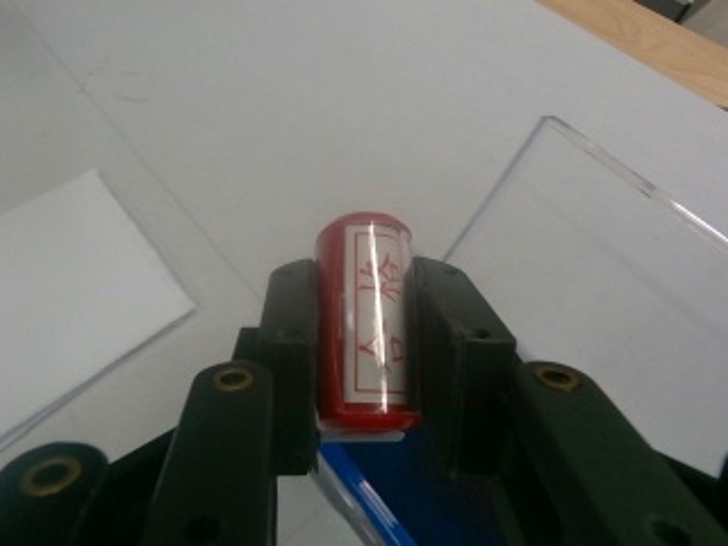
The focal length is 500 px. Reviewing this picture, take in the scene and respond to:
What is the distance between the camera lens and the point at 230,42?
321 millimetres

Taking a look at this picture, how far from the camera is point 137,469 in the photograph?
0.061 m

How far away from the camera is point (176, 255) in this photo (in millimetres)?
233

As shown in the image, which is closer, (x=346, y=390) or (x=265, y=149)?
(x=346, y=390)

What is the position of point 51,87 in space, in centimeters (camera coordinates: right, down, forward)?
(-19.2, -11.4, 28.6)

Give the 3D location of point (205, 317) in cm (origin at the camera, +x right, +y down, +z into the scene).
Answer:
(-7.2, 2.0, 21.8)

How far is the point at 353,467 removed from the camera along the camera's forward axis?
7.00 inches

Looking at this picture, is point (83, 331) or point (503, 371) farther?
point (83, 331)

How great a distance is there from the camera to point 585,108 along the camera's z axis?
0.314 metres

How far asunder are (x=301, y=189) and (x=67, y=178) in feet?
0.415

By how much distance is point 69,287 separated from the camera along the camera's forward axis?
0.216m

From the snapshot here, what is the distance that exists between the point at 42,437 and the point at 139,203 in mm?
120

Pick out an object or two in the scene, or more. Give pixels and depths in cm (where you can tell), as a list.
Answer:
- small red stamp (365, 331): 8.7 cm
- clear acrylic plate (624, 274)

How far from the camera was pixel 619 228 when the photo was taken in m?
0.267

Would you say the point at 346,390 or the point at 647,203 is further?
the point at 647,203

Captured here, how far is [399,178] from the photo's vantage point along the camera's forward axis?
27.1 centimetres

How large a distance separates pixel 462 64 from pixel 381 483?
0.265 meters

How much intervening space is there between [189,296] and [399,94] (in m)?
0.179
